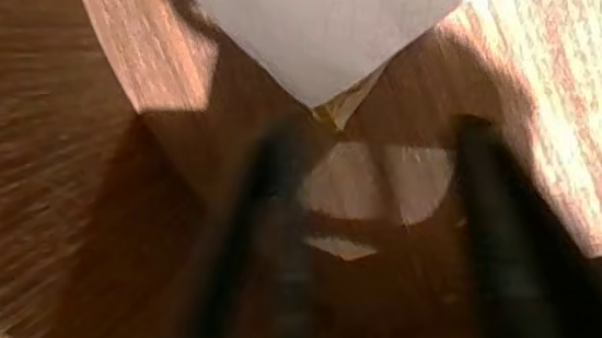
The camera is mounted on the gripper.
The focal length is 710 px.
how far away is the surface at column 535, row 73 from the camera in this shot
(in cm)
Answer: 19.7 centimeters
the depth at the surface at column 183, row 34 (cm)?
Answer: 21.5 centimeters
How far into the scene is the surface at column 487, row 106, counting from the camera (cm)?
Answer: 20.1 centimeters
Okay, the surface at column 24, row 172 versus the surface at column 212, row 53: which one's closer to the camera?
Answer: The surface at column 24, row 172
Please report the distance between the lens and the surface at column 504, row 48. (in cm)
Answer: 19.7 centimeters
If I'm looking through this camera, how far away is the surface at column 572, row 84 (cm)?
Answer: 19.6 centimeters
